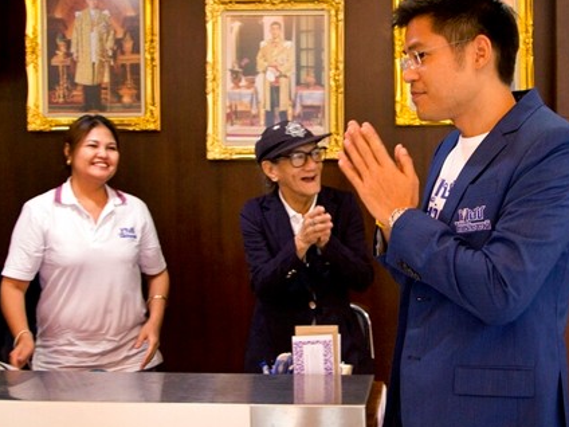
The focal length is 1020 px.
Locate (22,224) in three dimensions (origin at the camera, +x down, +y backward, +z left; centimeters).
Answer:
(4, -374, 98)

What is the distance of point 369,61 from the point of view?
14.7 feet

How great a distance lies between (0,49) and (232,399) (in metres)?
2.82

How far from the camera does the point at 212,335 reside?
15.0 ft

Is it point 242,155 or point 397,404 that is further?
point 242,155

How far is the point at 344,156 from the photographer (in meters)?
2.17

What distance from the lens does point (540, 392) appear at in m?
2.02

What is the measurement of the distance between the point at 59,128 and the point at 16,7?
58 centimetres

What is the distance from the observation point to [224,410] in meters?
2.12

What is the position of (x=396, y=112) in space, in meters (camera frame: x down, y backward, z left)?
(-0.44, -4.48, -0.49)

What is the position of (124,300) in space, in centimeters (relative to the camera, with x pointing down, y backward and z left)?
(32, -376, 60)

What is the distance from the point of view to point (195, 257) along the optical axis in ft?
14.9

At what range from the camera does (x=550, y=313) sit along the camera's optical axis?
81.4 inches

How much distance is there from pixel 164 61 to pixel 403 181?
256cm

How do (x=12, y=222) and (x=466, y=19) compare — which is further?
(x=12, y=222)

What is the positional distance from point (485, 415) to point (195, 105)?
2.74m

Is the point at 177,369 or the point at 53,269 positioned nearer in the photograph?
the point at 53,269

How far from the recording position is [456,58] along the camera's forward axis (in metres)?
2.13

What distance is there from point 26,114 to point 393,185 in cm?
278

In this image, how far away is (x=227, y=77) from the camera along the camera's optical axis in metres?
4.48

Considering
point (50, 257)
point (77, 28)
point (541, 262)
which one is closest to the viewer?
point (541, 262)

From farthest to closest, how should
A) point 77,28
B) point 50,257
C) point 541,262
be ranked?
point 77,28
point 50,257
point 541,262

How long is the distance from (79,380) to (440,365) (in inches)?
35.3
